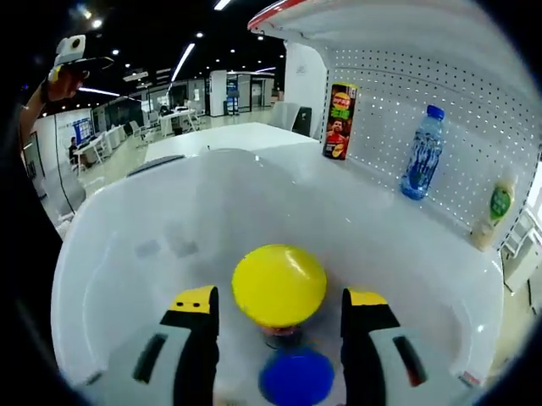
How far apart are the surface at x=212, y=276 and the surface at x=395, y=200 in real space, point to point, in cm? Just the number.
39.8
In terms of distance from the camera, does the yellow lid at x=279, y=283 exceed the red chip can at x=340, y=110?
No
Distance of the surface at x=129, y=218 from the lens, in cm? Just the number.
22.1
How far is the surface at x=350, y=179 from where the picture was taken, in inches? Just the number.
14.2
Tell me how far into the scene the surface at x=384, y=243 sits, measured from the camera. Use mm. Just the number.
216
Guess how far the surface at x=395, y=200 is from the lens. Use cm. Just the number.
30.5
